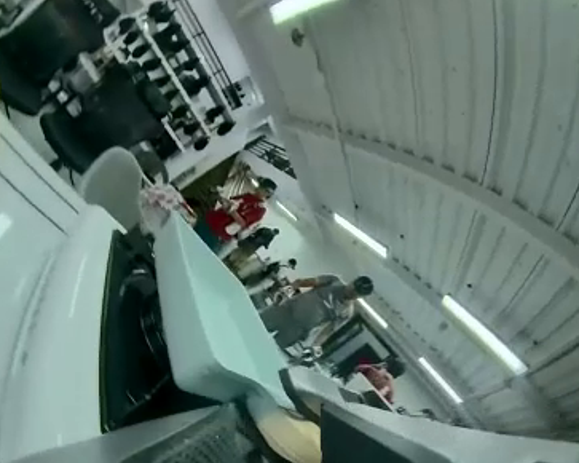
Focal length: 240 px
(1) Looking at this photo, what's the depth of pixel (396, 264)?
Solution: 3.90 meters.
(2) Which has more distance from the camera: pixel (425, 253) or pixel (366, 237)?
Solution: Pixel (366, 237).
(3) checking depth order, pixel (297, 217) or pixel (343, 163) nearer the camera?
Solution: Pixel (343, 163).
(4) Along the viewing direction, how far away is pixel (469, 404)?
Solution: 3.25 meters.
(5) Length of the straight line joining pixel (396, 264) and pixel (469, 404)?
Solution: 3.19 meters.
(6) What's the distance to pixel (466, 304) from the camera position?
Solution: 2.72 meters.
